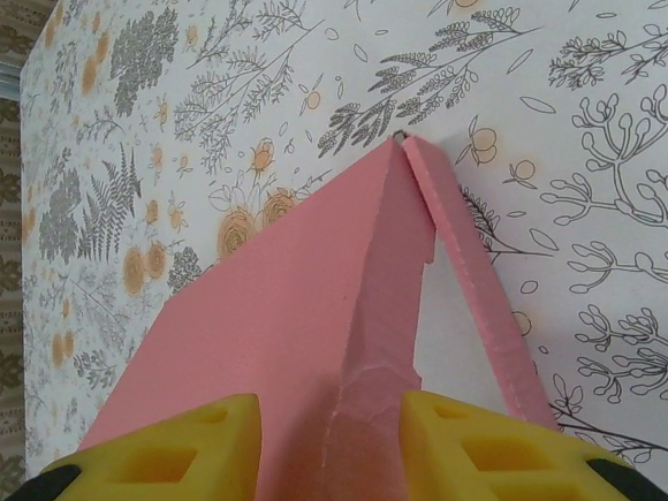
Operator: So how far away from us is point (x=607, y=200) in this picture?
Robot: 14 centimeters
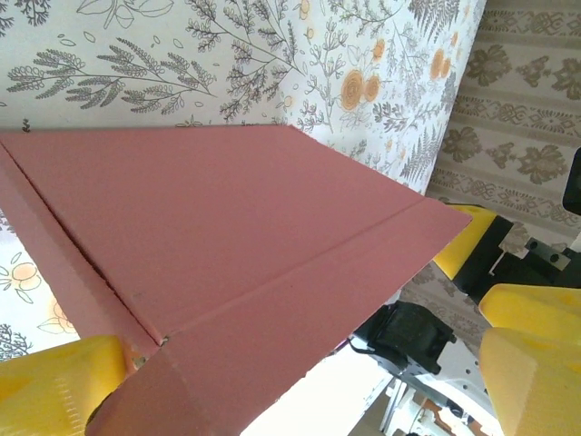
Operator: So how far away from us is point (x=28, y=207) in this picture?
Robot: 12 centimeters
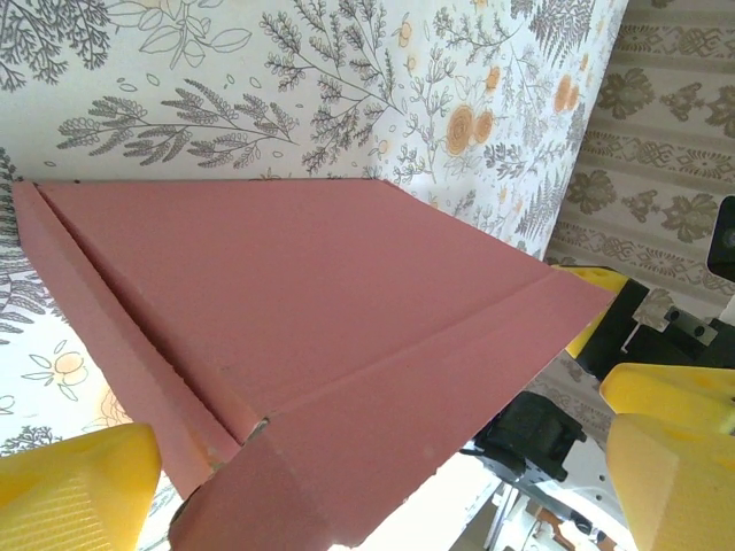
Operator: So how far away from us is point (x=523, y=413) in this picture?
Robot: 46 centimeters
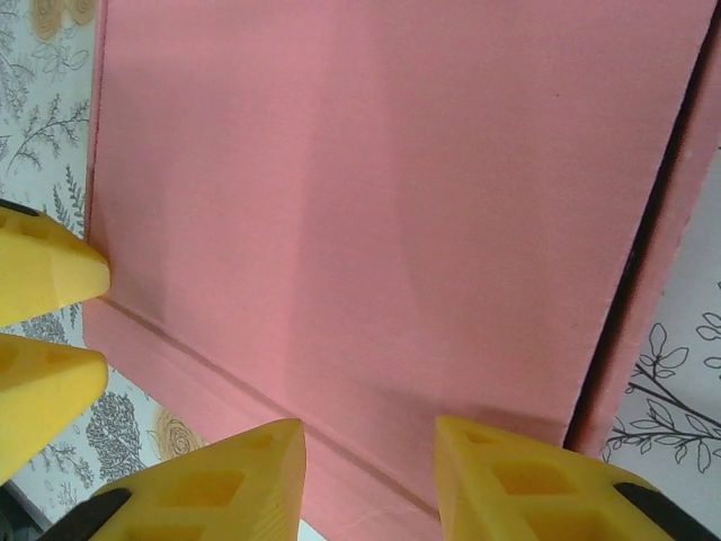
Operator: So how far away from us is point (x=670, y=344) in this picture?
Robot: 10 centimeters
